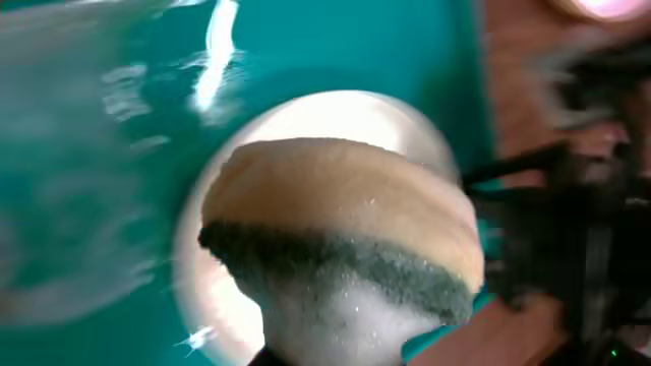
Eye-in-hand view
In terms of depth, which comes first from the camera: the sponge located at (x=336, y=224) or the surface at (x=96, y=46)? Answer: The sponge located at (x=336, y=224)
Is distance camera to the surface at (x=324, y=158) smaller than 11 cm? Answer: Yes
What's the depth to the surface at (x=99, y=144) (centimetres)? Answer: 15.7 cm
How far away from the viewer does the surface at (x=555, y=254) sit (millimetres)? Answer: 156 mm
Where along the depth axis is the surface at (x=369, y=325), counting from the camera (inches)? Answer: 2.9 in
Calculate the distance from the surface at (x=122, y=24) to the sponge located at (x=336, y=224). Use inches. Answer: 5.9 in
